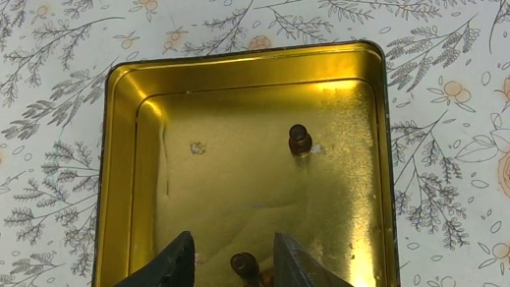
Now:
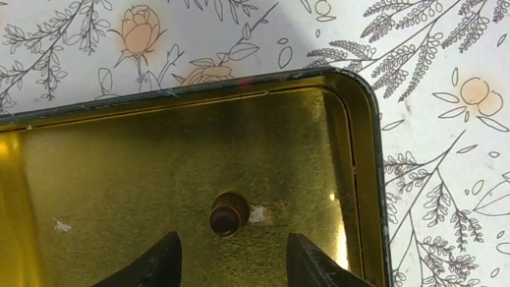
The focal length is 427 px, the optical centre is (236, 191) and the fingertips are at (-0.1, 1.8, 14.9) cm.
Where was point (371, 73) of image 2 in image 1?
[390, 76]
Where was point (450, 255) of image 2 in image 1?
[440, 185]
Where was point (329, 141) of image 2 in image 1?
[362, 108]
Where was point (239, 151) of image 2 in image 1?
[307, 112]
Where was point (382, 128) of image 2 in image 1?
[395, 105]
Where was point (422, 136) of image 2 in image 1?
[420, 111]
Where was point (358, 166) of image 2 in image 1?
[379, 122]
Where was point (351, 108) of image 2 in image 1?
[377, 91]
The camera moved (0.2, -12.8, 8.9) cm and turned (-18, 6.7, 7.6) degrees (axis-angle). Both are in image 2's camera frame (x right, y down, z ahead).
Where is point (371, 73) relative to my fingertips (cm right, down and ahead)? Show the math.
Same point in image 1: (390, 76)
Lens distortion: small
Corrected for the turn = (390, 76) rotated by (18, -6.7, -7.6) degrees = (327, -99)
Shift in y = -99 - 73 = -172 px
Pixels from centre = -99 - 191 = -290 px
Depth = (focal length × move down - pixels from centre × move ahead) / shift = (427 × (-12.8) - (-290) × 8.9) / (-172) = (-5465.6 - (-2581)) / (-172) = -2884.6 / (-172) = 16.8 cm
Right of the camera = (x - centre x) × depth / focal length = (371 - 236) × 16.8 / 427 = 5.3 cm
Down from the camera = (y - centre y) × depth / focal length = (73 - 191) × 16.8 / 427 = -4.6 cm
Offset = (right, down, depth) - fingertips = (5.3, -4.6, 16.8) - (-0.1, 1.8, 14.9) = (5.4, -6.4, 1.9) cm
Would the fingertips close on that exact spot? no
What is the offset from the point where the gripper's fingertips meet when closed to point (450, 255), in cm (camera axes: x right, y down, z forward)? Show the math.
Same point in image 1: (440, 185)
Lens distortion: small
Corrected for the turn = (440, 185) rotated by (18, -6.7, -7.6) degrees = (381, 25)
Shift in y = 25 - 255 = -230 px
Pixels from centre = 25 - 191 = -166 px
Depth = (focal length × move down - pixels from centre × move ahead) / shift = (427 × (-12.8) - (-166) × 8.9) / (-230) = (-5465.6 - (-1477.4)) / (-230) = -3988.2 / (-230) = 17.3 cm
Right of the camera = (x - centre x) × depth / focal length = (450 - 236) × 17.3 / 427 = 8.7 cm
Down from the camera = (y - centre y) × depth / focal length = (255 - 191) × 17.3 / 427 = 2.6 cm
Offset = (right, down, depth) - fingertips = (8.7, 2.6, 17.3) - (-0.1, 1.8, 14.9) = (8.8, 0.8, 2.4) cm
Would the fingertips close on that exact spot? no
